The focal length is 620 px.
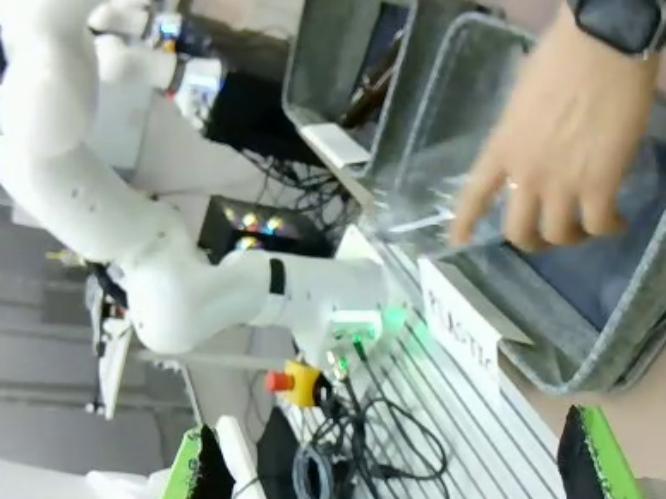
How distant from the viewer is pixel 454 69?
1.839 feet

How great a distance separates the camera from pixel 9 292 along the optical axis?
3.502 meters

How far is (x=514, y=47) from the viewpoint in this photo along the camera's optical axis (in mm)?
561

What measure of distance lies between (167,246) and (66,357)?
114.80 inches

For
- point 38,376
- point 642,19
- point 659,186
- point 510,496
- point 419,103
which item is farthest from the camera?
point 38,376

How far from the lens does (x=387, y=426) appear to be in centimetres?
92.5

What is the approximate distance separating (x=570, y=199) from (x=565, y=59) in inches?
3.22

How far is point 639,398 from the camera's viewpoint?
0.439 metres

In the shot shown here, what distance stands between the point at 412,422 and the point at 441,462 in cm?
8.5

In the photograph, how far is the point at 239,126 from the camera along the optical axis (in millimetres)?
1817

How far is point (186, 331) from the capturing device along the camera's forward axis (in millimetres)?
844

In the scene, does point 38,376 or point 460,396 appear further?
point 38,376

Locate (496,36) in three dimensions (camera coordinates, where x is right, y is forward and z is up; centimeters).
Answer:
(14.8, 54.3, 19.7)

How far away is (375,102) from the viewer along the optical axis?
78.4cm

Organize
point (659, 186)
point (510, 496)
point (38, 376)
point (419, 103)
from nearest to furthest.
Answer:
point (659, 186) < point (419, 103) < point (510, 496) < point (38, 376)

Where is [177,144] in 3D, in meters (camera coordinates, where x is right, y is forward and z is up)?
(-1.177, 4.628, 0.796)

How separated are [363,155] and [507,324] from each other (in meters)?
0.315

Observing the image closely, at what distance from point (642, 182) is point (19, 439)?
3.184 m

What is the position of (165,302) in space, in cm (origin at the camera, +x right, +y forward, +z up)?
(-22.3, 81.4, -6.9)

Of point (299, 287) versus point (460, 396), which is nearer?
point (460, 396)

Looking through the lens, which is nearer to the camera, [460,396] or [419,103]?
[419,103]

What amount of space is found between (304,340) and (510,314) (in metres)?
0.507

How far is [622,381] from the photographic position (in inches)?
17.49
